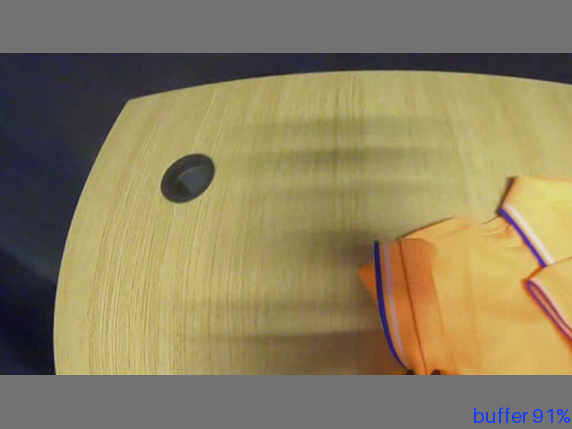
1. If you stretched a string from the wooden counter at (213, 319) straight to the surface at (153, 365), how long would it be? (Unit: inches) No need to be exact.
3
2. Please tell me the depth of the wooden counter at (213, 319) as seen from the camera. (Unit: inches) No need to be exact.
10
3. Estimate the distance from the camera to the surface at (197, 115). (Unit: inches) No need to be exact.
15
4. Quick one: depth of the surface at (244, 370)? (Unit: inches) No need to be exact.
9
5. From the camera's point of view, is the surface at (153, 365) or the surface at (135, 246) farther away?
surface at (135, 246)
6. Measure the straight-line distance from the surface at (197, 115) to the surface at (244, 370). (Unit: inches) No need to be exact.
12
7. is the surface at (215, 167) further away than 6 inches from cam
Yep.
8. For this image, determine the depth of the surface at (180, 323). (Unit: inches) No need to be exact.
10
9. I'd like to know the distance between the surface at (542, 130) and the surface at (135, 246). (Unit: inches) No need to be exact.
16
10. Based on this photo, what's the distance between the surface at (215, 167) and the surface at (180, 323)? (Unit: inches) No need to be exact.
6
